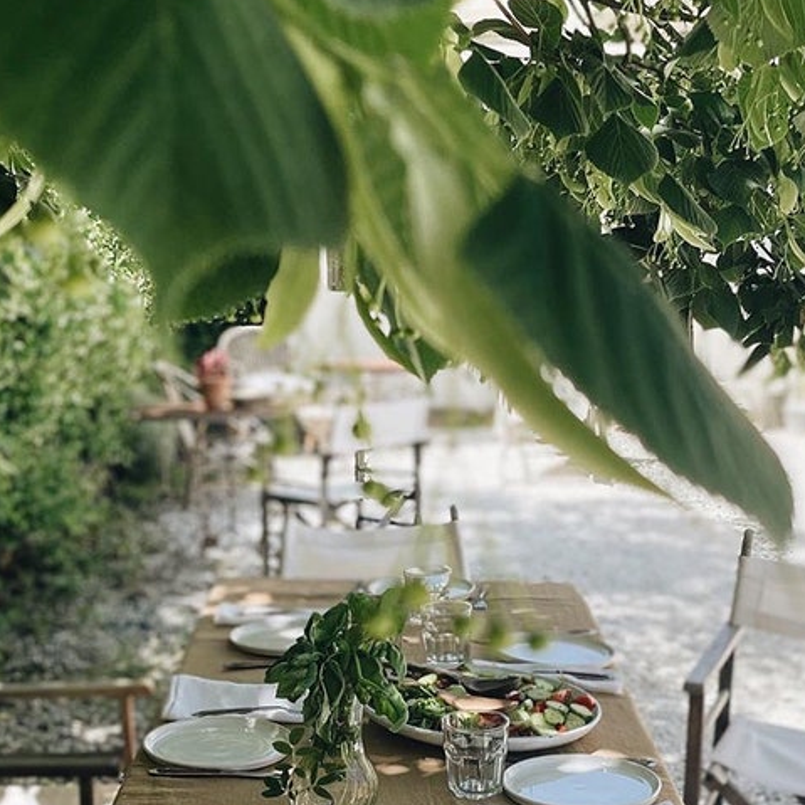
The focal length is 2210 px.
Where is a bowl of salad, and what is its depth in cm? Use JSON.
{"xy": [521, 703], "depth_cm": 309.8}
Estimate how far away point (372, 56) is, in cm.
86.9
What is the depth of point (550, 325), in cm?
85.2
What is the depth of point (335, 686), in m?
2.363
